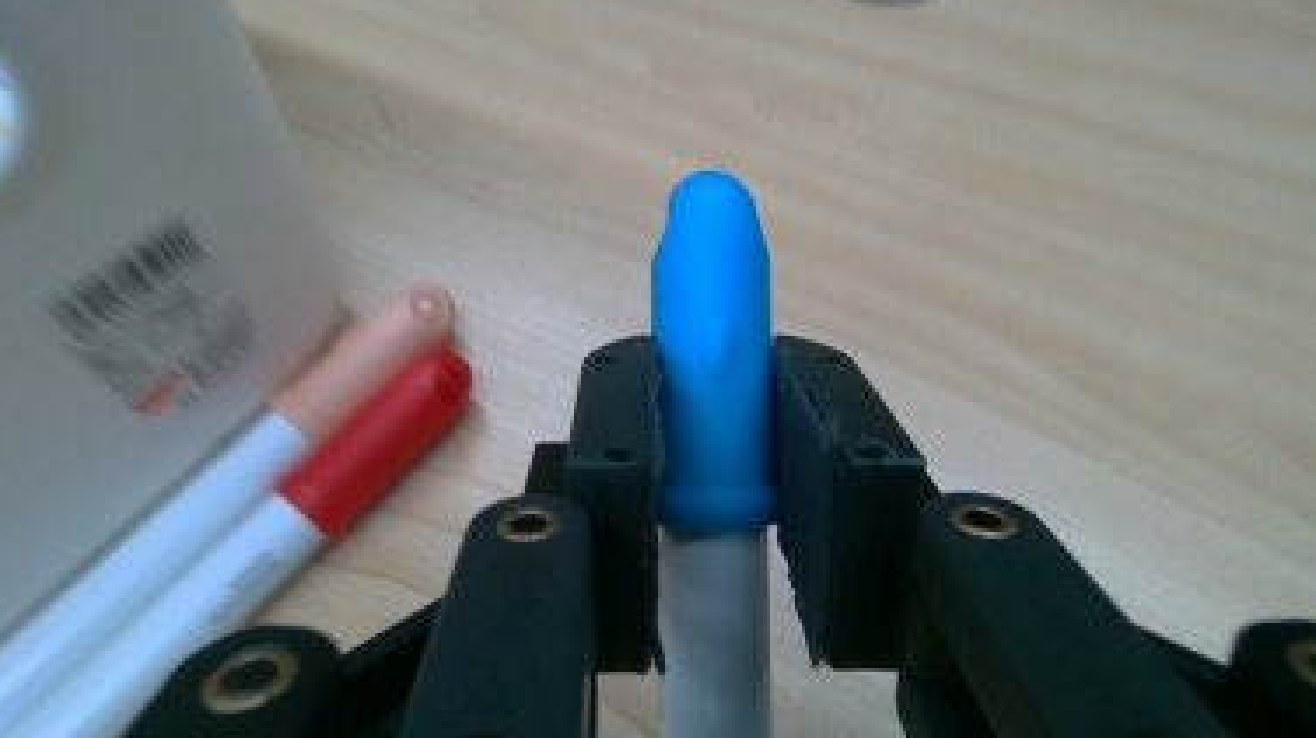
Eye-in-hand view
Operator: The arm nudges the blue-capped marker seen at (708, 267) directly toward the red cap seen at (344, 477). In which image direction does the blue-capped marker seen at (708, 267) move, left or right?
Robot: left
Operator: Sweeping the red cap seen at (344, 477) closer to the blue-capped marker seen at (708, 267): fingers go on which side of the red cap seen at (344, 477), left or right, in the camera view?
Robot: left
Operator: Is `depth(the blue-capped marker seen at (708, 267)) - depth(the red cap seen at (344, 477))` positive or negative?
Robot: negative
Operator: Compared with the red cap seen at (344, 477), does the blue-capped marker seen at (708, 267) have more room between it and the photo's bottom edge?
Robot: yes
